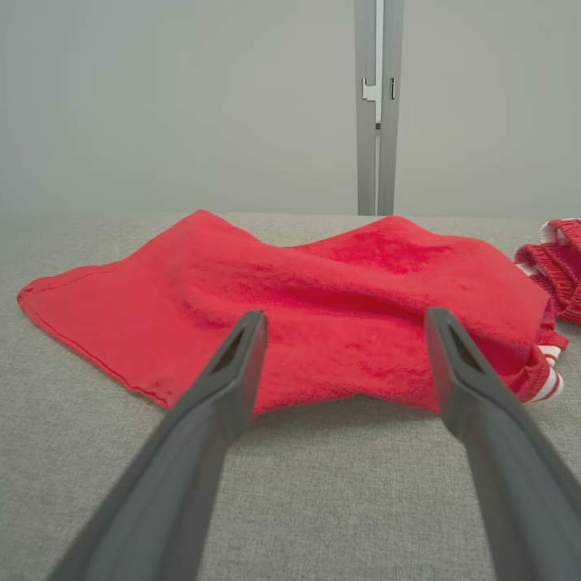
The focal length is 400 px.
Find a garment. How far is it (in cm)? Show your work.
Position in the image: (143, 311)
Edges: (19, 304), (554, 322)
Apparent size = √((554 − 19)² + (322 − 304)²) = 535 px
True size ≈ 42.8 cm
Depth = focal length × true size / apparent size = 400 × 42.8 / 535 = 32.0 cm
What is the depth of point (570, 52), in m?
0.632
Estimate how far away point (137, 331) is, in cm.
30.7
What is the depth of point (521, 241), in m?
0.430
